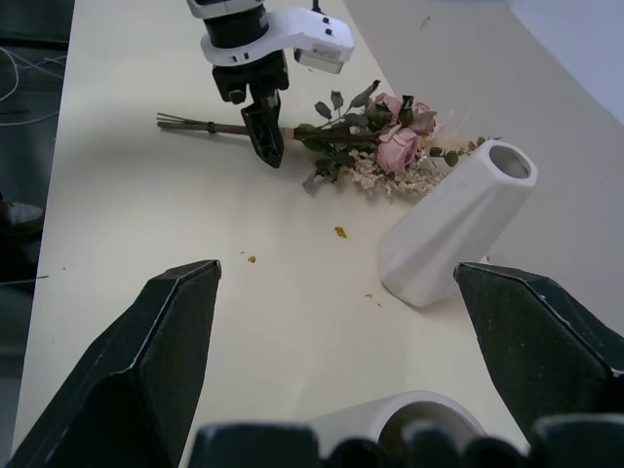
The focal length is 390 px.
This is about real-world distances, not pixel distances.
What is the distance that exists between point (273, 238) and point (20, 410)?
21.0 centimetres

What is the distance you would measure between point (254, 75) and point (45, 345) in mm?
248

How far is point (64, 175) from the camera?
0.324 meters

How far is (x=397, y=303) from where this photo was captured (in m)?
0.343

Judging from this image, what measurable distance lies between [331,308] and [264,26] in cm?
22.8

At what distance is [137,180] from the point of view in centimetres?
34.1

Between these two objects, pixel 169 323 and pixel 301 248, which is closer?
pixel 169 323

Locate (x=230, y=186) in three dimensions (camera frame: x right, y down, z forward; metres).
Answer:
(-0.074, -0.043, 0.366)

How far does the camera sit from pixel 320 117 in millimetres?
461

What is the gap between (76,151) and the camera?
13.43 inches

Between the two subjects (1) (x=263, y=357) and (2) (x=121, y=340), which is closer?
(2) (x=121, y=340)

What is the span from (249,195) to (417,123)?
7.14 inches

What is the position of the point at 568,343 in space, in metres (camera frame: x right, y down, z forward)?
(0.043, 0.019, 0.064)

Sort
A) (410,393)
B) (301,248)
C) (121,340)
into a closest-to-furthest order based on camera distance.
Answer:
1. (121,340)
2. (410,393)
3. (301,248)

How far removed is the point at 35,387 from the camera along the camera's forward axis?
234 millimetres

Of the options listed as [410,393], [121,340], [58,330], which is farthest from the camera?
[58,330]

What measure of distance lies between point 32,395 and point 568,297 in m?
0.282

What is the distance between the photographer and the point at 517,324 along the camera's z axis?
0.078 m

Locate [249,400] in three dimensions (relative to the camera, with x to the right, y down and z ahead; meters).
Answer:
(-0.041, 0.115, 0.264)

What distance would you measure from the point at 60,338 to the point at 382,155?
0.994 ft

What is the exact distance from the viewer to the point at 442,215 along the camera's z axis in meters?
0.278

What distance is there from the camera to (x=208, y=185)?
359mm

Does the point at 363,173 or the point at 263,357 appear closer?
the point at 263,357
